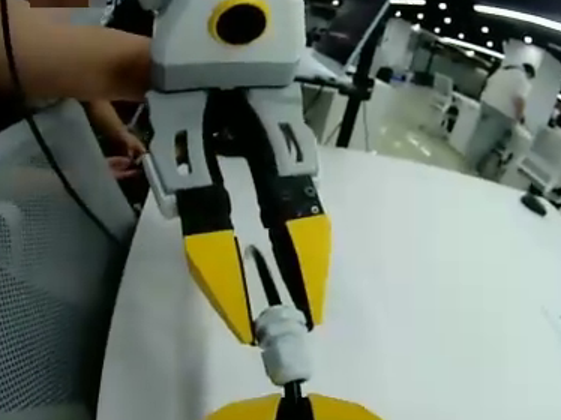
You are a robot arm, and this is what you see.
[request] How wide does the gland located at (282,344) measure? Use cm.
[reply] 2.0 cm
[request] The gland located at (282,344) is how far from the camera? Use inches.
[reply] 4.6 in
